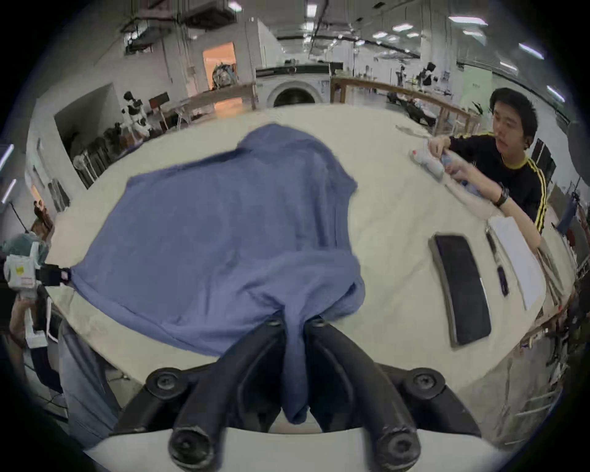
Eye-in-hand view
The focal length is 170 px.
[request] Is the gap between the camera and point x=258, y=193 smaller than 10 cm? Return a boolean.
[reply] False
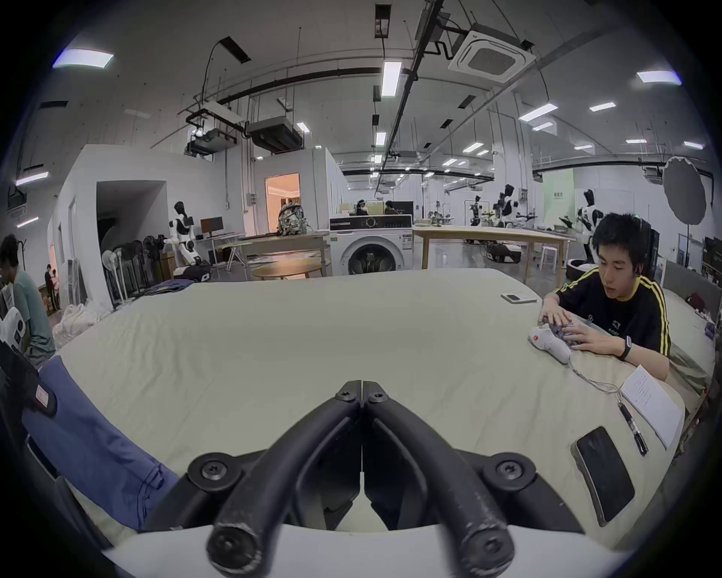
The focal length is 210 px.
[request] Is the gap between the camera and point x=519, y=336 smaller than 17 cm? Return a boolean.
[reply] False
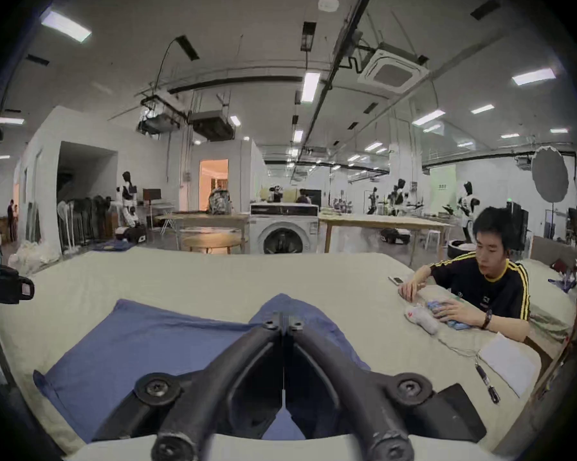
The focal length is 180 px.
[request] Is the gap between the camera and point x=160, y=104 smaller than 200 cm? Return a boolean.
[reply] False
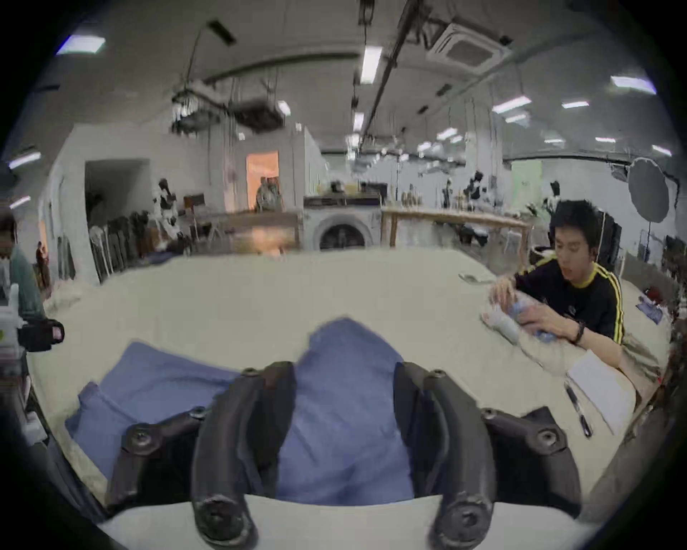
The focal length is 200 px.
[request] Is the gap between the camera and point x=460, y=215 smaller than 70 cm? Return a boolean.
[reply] False
